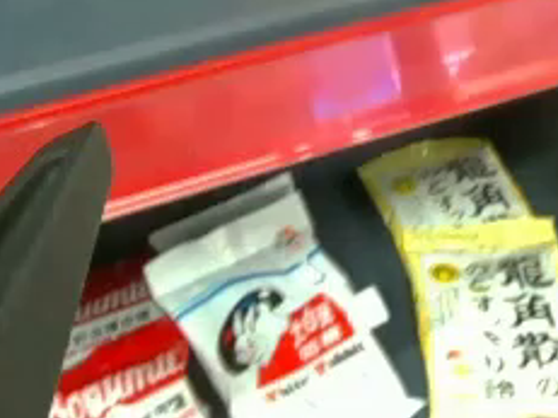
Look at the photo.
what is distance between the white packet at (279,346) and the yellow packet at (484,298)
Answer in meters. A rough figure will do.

Straight line: 0.17 m.

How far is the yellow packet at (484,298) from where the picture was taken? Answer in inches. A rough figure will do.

I'd say 25 in.

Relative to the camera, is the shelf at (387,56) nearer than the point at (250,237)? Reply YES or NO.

YES

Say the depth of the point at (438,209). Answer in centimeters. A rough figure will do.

It's about 71 cm away.

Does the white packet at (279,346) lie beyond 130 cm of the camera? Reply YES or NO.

NO

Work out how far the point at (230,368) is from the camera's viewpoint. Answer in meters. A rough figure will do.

0.60 m.

